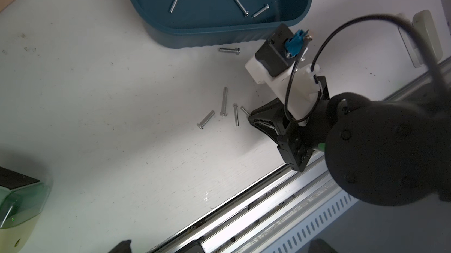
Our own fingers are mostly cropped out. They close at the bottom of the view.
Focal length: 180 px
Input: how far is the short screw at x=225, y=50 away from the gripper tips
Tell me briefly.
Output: It's 274 mm.
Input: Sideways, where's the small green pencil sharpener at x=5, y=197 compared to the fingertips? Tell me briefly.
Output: Looks like 210 mm left.
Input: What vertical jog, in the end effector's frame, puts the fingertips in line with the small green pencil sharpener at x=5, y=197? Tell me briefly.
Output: Go 34 mm down.
